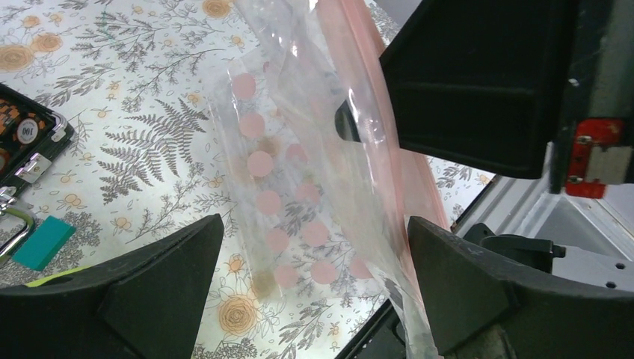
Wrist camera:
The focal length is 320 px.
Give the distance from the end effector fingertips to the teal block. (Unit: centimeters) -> roughly 32.9 centimeters
